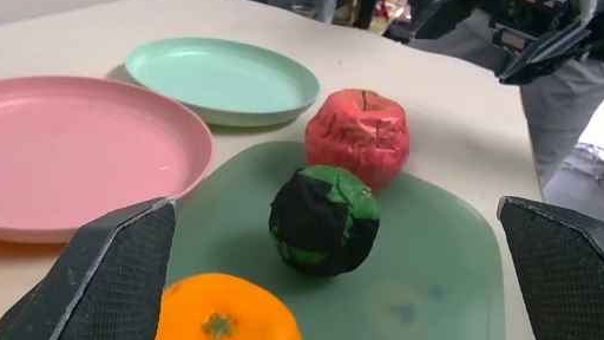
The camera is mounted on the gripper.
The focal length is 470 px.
Query: Benchmarked against the green-and-black ball, is the mint green plate at column 234, row 83 farther or closer from the viewer's standpoint?
Result: Farther
Query: Check this for me: is the green-and-black ball narrower than 2.7 cm? (yes/no)
Result: No
Query: Moving the green-and-black ball toward the reddish apple: up or down, as seen in the picture?
Result: Up
Query: in the image, relative to the reddish apple, is the mint green plate at column 234, row 83 left or right?
Result: Left
Query: In terms of distance from the camera, is the reddish apple closer or farther than the mint green plate at column 234, row 83?
Result: Closer
Query: What vertical direction in the picture is the mint green plate at column 234, row 83 from the green-and-black ball, up or down?
Result: Up
